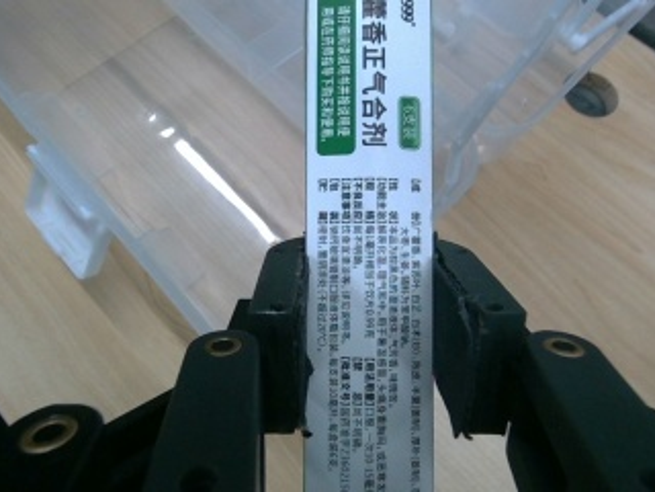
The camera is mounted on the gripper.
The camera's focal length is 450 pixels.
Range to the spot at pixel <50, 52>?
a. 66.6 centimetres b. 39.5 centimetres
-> b
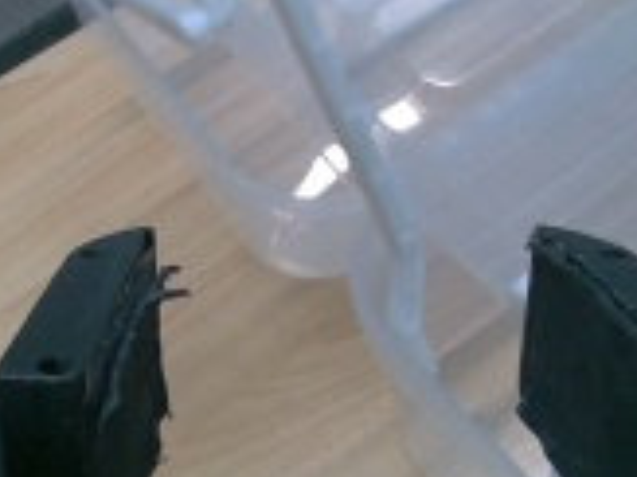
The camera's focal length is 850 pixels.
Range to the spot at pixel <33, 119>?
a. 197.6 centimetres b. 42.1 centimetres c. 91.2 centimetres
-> b
